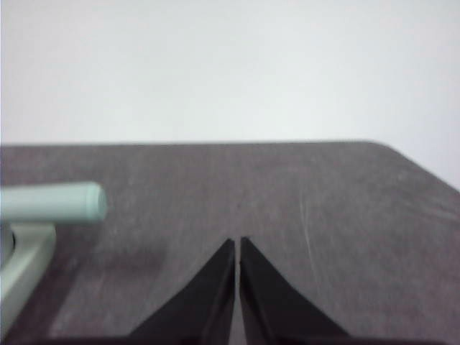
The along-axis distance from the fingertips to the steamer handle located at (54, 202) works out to 11.7 cm.
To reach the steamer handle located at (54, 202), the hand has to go left.
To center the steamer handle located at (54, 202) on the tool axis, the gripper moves 13.7 cm to the left and 3.9 cm down.
